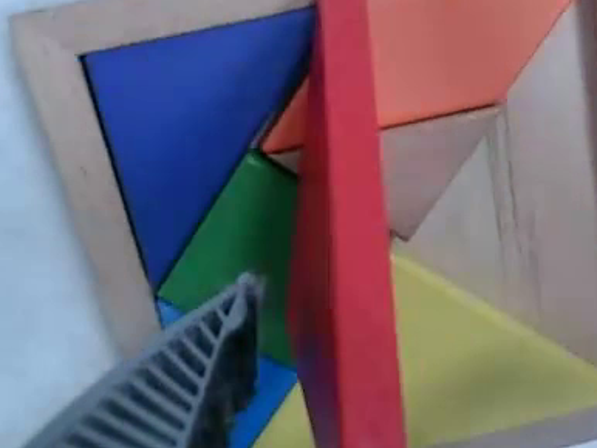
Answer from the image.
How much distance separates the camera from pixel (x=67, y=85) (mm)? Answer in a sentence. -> The distance from the camera to pixel (x=67, y=85) is 129 millimeters.
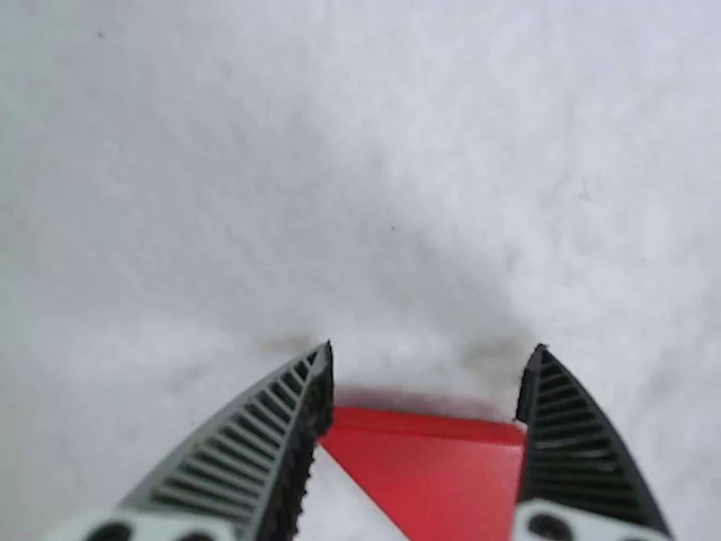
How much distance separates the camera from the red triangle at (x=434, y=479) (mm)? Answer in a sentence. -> The distance from the camera to the red triangle at (x=434, y=479) is 122 millimeters.
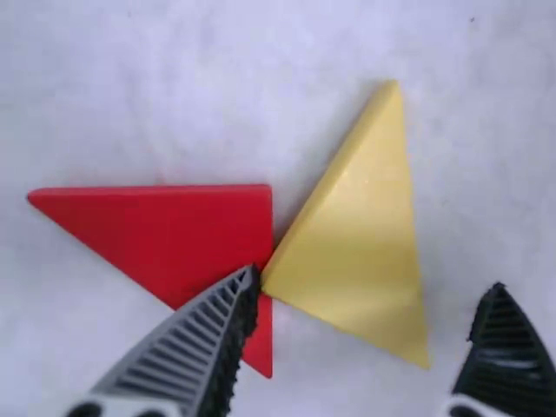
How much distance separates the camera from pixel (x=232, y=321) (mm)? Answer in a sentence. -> The distance from the camera to pixel (x=232, y=321) is 100 millimeters.
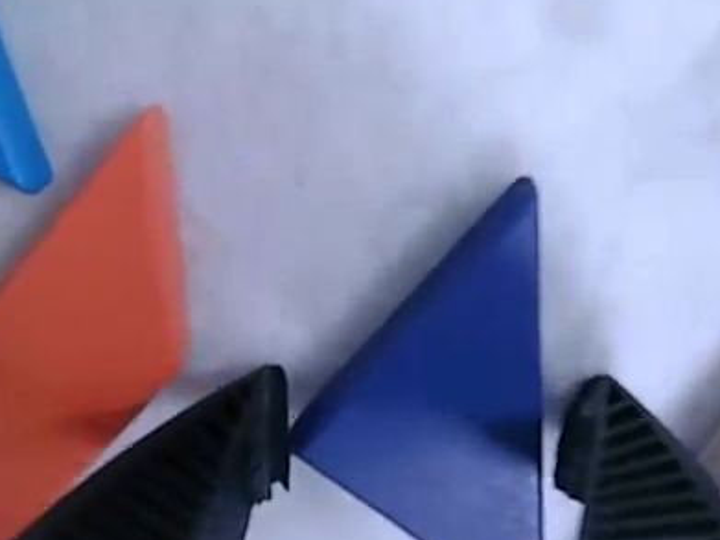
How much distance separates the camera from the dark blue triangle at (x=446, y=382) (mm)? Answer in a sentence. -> The distance from the camera to the dark blue triangle at (x=446, y=382) is 109 millimeters.
